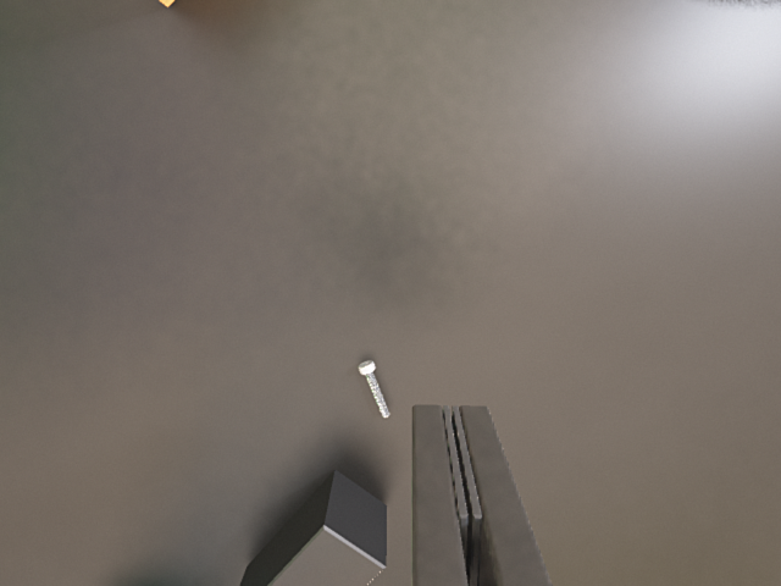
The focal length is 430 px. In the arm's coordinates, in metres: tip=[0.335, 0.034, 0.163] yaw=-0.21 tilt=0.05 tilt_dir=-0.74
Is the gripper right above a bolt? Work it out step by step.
Bolt: at (375, 388)
Going straight down, the gripper lands at: (422, 321)
Offset right in the image: about -0.023 m
Offset up in the image: about -0.031 m
Image right, in the arm's axes = (cos(yaw), sin(yaw)) = (cos(-0.21), sin(-0.21)) = (0.978, -0.208)
Image up, in the arm's axes = (-sin(yaw), cos(yaw)) = (0.208, 0.978)
Move = offset right * image right + offset up * image up = -0.023 * (0.978, -0.208) + (-0.031) * (0.208, 0.978) = (-0.029, -0.026) m
New position = tip + move = (0.335, 0.034) + (-0.029, -0.026) = (0.306, 0.008) m
Length of the move = sqrt((-0.029)^2 + (-0.026)^2) = 0.039 m
Lined up (within 0.02 m)? 0.039 >= 0.02, so no
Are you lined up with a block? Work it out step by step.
Block: at (326, 541)
Going straight down, the gripper lands at: (422, 321)
Offset right in the image: about -0.044 m
Offset up in the image: about -0.087 m
Image right, in the arm's axes = (cos(yaw), sin(yaw)) = (cos(-0.21), sin(-0.21)) = (0.978, -0.208)
Image up, in the arm's axes = (-sin(yaw), cos(yaw)) = (0.208, 0.978)
Move = offset right * image right + offset up * image up = -0.044 * (0.978, -0.208) + (-0.087) * (0.208, 0.978) = (-0.061, -0.076) m
New position = tip + move = (0.335, 0.034) + (-0.061, -0.076) = (0.274, -0.042) m
Length of the move = sqrt((-0.061)^2 + (-0.076)^2) = 0.097 m
Lined up (within 0.02 m)? 0.097 >= 0.02, so no
